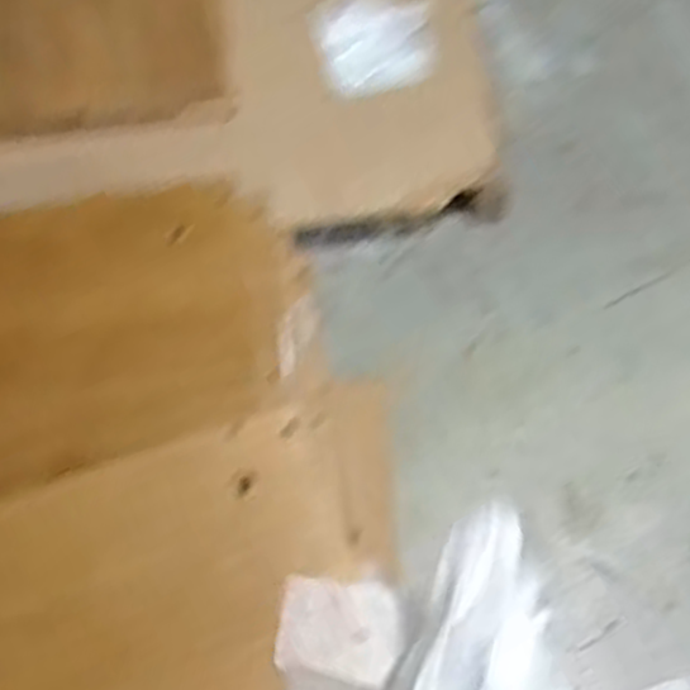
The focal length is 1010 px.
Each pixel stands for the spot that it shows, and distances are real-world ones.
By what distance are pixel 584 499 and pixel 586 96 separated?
0.57 m

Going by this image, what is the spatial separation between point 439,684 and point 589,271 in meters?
0.78

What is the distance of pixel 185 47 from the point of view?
1.23 m

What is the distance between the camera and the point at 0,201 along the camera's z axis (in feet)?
3.84

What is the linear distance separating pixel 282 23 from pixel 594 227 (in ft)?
1.59

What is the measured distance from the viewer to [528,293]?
1.25 m

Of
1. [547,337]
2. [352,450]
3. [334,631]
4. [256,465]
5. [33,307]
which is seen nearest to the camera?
[334,631]

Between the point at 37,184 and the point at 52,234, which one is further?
the point at 37,184

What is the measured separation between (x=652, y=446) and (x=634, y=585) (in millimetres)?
167

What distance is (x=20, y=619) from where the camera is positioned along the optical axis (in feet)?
2.49

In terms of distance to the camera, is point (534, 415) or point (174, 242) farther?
point (534, 415)

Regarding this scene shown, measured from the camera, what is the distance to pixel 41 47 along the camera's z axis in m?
1.20

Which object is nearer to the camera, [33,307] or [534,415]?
[33,307]

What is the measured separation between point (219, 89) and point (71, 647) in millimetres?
717

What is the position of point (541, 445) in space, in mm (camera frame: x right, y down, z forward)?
(233, 119, 1189)

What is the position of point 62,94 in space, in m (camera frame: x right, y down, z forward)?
(-0.326, -0.290, 1.197)

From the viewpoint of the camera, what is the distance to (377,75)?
124.3 centimetres

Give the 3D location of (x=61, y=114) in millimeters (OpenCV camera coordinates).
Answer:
(-326, -265, 1193)

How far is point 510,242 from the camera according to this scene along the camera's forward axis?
4.157 feet

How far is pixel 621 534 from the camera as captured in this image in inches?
45.27

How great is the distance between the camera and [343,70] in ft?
4.08

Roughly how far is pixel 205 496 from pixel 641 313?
662 mm

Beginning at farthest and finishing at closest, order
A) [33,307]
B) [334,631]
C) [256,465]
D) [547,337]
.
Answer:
[547,337] → [33,307] → [256,465] → [334,631]
